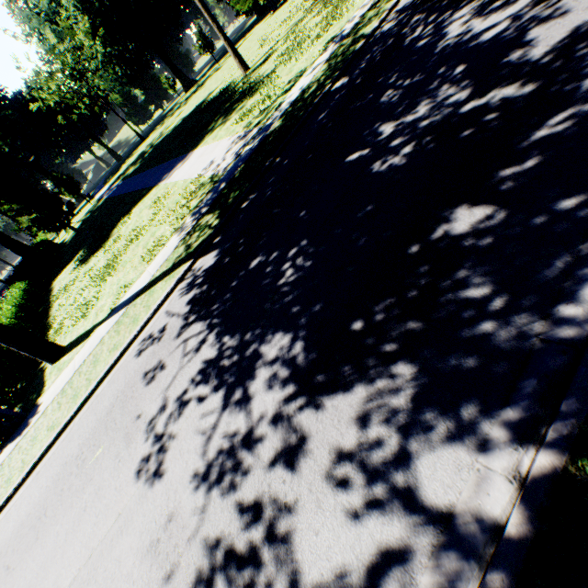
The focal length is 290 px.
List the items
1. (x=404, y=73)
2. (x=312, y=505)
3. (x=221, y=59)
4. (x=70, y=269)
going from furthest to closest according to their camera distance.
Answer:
1. (x=221, y=59)
2. (x=70, y=269)
3. (x=404, y=73)
4. (x=312, y=505)

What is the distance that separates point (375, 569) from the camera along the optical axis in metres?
2.70

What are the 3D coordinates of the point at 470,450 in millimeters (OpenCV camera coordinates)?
(1660, 1470, 2760)

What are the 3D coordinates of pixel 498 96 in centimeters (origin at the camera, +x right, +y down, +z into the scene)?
(360, -347, 518)

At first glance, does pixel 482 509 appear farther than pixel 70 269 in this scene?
No

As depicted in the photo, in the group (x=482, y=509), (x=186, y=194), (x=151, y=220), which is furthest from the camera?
(x=151, y=220)

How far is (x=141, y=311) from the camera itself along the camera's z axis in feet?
30.3

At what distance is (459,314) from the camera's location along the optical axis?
3.51 meters

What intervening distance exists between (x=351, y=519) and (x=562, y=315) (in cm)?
295

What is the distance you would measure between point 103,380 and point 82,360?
8.01ft

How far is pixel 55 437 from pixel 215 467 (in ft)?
21.7

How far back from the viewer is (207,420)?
5.02 meters

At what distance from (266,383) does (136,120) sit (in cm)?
9811

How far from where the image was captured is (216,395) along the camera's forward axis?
17.2ft

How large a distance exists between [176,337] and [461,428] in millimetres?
6296

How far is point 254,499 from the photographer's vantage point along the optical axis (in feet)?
12.3

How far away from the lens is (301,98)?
11688 millimetres

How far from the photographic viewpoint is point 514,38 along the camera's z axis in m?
5.84

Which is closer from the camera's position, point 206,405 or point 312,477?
point 312,477

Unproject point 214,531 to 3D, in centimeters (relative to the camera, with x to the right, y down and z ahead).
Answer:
(-103, 309, 383)

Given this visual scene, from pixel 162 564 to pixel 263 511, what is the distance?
1.80 metres

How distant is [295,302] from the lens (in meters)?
5.35

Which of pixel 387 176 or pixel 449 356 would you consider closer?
pixel 449 356
